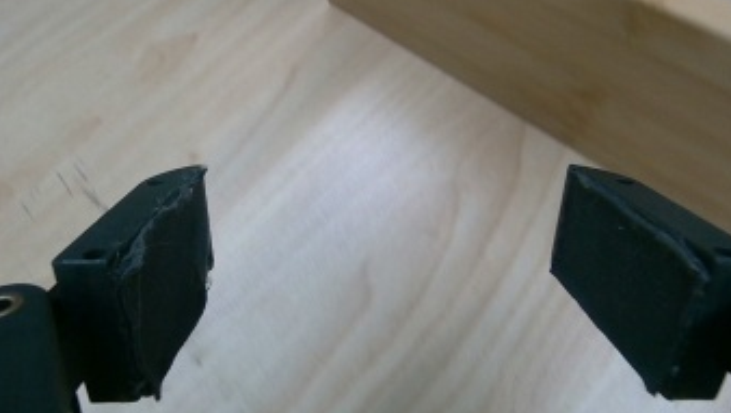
Q1. Estimate how far from the lens the surface at (582, 161) is. Answer in centimetres. Format: JSON
A1. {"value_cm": 19.1}

Q2. how about the surface at (264, 377), is it farther than 10 centimetres from the camera
Format: JSON
A2. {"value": true}

Q3. Let me know whether the surface at (414, 57) is farther from the camera than 30 centimetres. Format: JSON
A3. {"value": false}

Q4. Please give distance of the surface at (414, 57) from the surface at (264, 377). Answer in centimetres. Format: JSON
A4. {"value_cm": 15.6}

